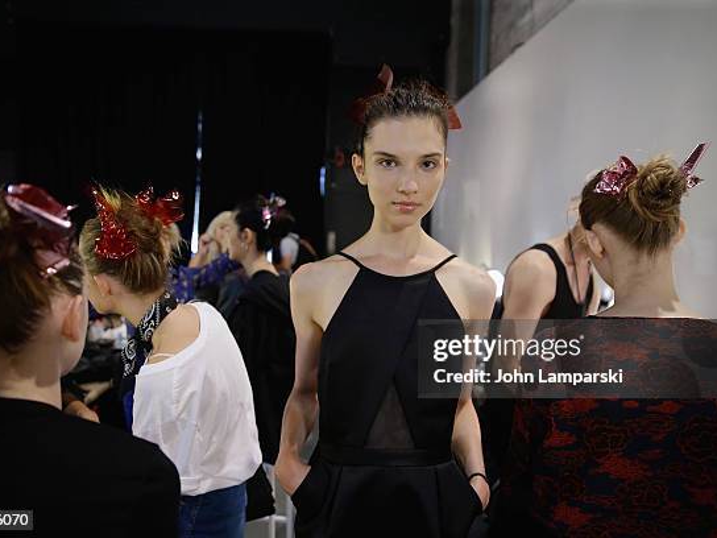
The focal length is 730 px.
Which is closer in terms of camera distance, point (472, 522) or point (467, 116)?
point (472, 522)

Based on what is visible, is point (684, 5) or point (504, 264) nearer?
point (684, 5)

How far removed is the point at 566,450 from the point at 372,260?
1.65ft

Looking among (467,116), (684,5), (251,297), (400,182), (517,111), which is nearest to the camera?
(400,182)

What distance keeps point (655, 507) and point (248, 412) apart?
35.5 inches

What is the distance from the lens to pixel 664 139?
219cm

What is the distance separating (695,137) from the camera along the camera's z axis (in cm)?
200

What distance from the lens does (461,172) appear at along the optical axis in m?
3.98

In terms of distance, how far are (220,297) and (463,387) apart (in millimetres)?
1724

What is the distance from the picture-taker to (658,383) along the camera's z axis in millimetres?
1308

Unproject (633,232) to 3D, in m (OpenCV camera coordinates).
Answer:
(0.50, -0.07, 1.33)

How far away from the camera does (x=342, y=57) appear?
572 centimetres

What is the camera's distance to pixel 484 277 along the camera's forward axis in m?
1.47

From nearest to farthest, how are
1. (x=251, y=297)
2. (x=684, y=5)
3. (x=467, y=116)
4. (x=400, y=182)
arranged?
(x=400, y=182), (x=684, y=5), (x=251, y=297), (x=467, y=116)

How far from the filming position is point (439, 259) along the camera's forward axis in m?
1.46

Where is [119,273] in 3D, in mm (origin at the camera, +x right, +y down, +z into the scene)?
(-526, 10, 1586)

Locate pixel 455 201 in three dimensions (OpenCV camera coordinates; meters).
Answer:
(0.54, -0.38, 4.03)

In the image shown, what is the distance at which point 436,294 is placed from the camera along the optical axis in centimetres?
141

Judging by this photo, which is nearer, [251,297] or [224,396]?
[224,396]

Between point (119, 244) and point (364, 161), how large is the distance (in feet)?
1.85

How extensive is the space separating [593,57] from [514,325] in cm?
148

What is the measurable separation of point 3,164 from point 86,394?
14.7 feet

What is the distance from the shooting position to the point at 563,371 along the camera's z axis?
136 centimetres
